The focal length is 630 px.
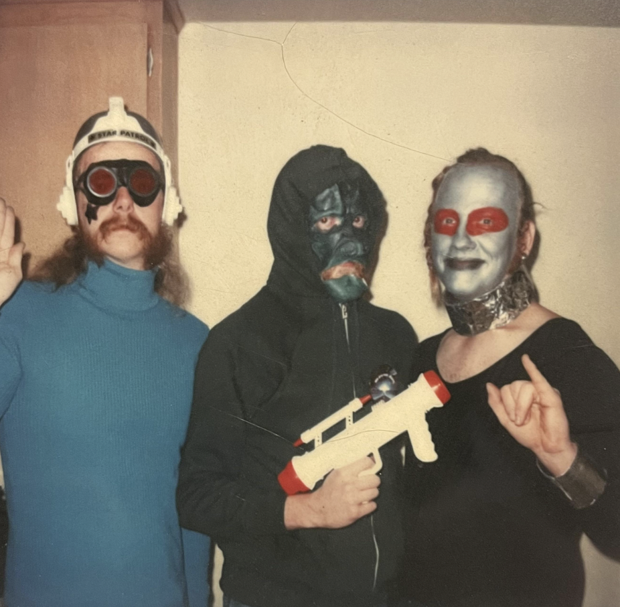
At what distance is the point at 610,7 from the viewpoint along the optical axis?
142 cm

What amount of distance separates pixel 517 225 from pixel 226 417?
72cm

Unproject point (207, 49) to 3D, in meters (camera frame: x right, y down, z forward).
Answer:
(-0.23, -0.57, 1.43)

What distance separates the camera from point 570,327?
50.6 inches

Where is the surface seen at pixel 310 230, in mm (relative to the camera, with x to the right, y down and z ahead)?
(1, -151, 1316)

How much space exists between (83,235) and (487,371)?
89 cm

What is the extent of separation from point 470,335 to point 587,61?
28.0 inches

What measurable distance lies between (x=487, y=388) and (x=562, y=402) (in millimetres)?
142

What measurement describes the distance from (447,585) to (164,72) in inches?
48.8

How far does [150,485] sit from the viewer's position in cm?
131

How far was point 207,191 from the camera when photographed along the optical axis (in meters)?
1.43

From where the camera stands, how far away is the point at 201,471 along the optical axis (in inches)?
50.6

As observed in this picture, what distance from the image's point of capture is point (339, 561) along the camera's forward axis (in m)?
1.29

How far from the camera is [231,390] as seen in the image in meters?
1.31

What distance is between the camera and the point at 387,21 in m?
1.44

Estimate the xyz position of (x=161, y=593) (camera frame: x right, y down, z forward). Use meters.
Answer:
(-0.31, 0.60, 1.32)

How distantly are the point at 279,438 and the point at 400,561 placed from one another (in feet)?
1.18

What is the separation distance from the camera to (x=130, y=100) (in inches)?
53.6
